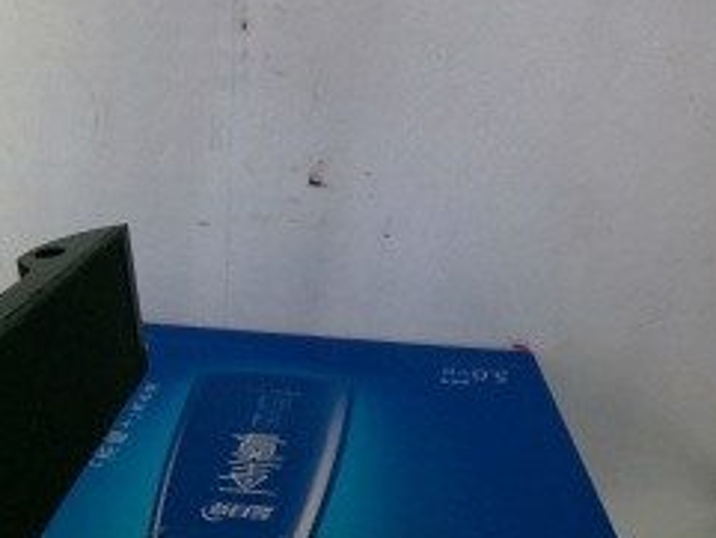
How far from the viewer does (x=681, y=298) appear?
0.32 m

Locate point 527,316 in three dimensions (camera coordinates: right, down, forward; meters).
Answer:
(0.087, 0.024, 0.327)

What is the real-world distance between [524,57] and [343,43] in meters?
0.08

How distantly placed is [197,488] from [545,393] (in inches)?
6.15

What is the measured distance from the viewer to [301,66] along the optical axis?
0.28 m

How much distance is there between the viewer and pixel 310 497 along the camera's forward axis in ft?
0.73

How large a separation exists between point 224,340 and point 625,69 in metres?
0.23

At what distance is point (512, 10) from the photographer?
0.899ft

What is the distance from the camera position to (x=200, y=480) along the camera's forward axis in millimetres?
226

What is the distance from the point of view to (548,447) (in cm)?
25.7

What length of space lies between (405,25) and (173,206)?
5.39 inches

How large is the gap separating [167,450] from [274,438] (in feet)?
0.13

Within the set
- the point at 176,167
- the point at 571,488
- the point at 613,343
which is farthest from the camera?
the point at 613,343

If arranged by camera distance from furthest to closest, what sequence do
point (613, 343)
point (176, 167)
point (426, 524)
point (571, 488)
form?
point (613, 343)
point (176, 167)
point (571, 488)
point (426, 524)

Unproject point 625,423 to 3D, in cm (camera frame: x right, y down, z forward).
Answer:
(14.6, 8.4, 34.9)

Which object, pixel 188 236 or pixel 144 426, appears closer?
pixel 144 426

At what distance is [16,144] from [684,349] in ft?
1.13

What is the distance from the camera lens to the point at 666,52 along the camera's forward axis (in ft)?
0.92

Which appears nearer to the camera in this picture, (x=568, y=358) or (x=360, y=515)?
(x=360, y=515)

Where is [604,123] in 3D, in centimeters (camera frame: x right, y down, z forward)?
(11.5, -6.8, 29.1)

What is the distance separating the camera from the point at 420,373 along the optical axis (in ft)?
1.00

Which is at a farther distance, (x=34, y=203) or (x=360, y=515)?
(x=34, y=203)

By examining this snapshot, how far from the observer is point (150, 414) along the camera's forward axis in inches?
10.14
